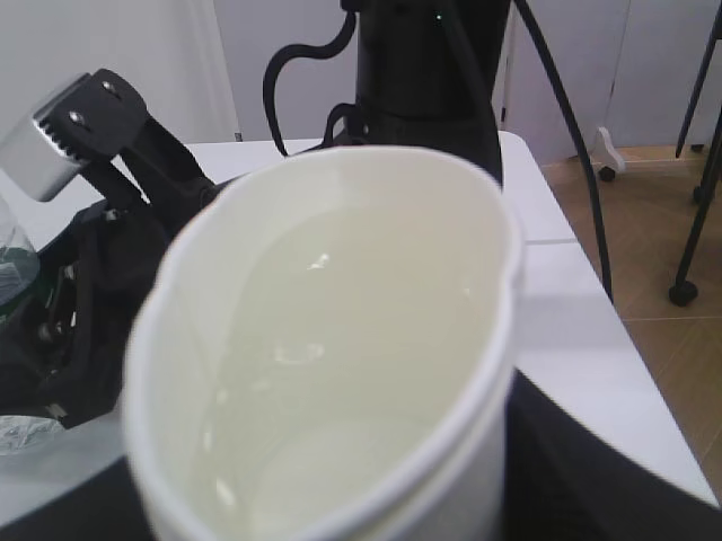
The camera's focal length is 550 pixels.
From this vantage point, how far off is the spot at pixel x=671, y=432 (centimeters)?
25.1 centimeters
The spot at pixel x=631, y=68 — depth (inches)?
65.9 inches
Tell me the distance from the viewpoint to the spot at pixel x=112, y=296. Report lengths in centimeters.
21.5 centimeters
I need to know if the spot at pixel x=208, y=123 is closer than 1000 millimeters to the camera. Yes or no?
No
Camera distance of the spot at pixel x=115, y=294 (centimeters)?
21.5 centimeters
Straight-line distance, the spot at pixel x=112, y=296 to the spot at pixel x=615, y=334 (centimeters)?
25.1 centimeters
